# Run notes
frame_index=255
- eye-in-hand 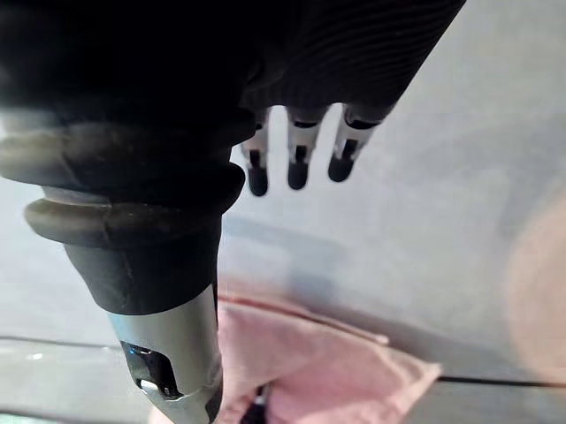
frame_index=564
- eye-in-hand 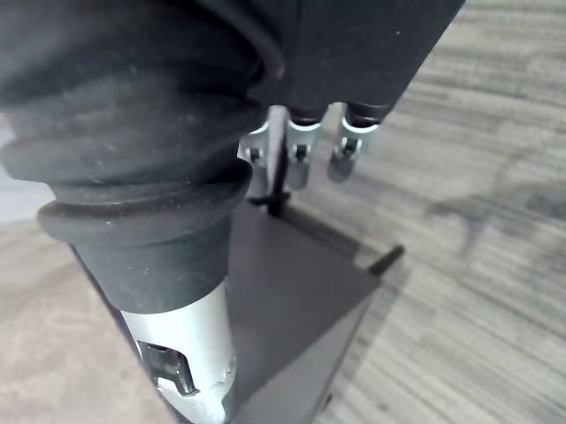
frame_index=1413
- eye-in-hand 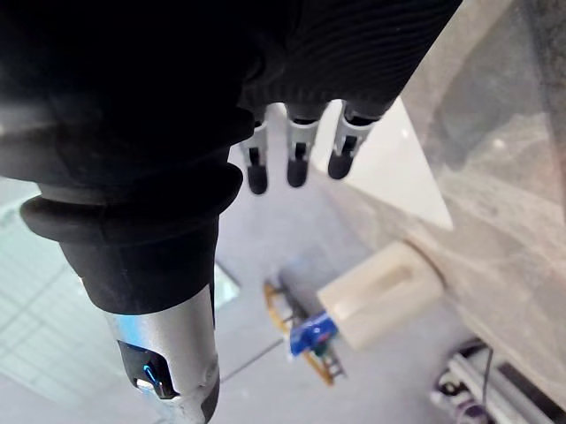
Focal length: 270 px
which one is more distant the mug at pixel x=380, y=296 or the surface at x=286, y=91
The mug at pixel x=380, y=296
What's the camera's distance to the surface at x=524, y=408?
64.9 cm
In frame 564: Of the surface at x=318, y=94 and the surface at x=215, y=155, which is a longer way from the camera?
The surface at x=318, y=94
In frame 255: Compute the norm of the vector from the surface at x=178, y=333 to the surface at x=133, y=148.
5.3 cm
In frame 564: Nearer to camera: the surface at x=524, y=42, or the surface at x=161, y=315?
The surface at x=161, y=315
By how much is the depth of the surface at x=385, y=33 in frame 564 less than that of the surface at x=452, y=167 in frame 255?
26.1 cm
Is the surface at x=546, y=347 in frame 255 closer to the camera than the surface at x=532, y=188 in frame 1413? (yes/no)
No
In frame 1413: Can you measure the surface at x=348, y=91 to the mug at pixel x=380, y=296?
27.7 cm
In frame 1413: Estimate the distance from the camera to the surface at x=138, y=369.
12.3 cm
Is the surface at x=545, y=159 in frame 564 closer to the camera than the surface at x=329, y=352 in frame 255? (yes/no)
No
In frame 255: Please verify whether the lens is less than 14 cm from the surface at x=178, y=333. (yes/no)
Yes
